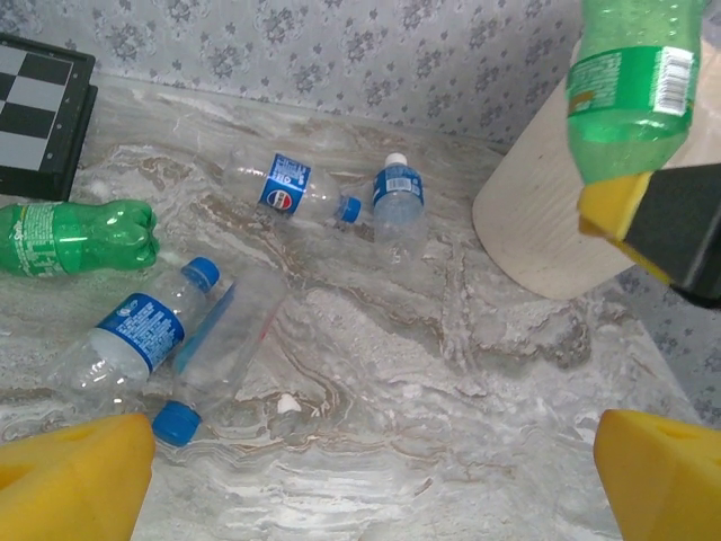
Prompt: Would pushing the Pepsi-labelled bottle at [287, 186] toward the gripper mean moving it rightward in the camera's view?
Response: yes

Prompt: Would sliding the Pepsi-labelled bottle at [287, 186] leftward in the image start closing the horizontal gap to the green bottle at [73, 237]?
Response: yes

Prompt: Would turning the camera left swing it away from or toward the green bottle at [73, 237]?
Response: toward

